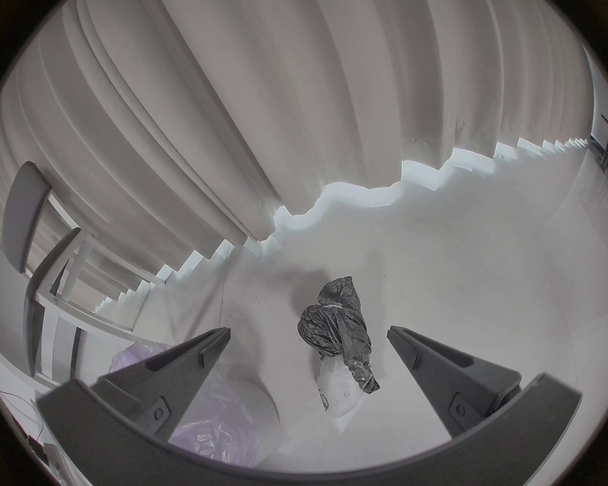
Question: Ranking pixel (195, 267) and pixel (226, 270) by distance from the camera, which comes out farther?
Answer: Pixel (195, 267)

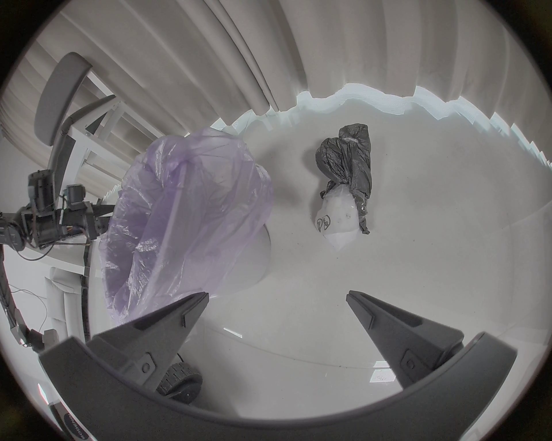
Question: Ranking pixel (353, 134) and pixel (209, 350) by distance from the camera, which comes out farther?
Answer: Pixel (209, 350)

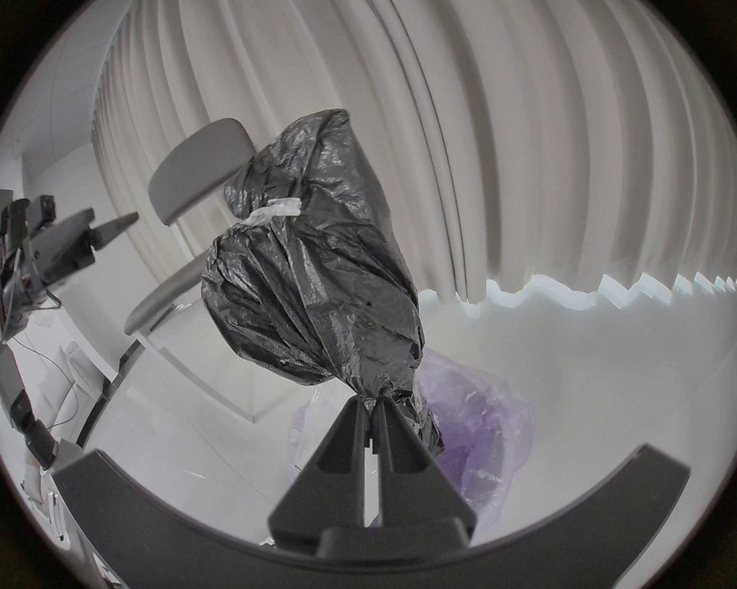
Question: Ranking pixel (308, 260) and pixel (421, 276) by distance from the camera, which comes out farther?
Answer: Pixel (421, 276)

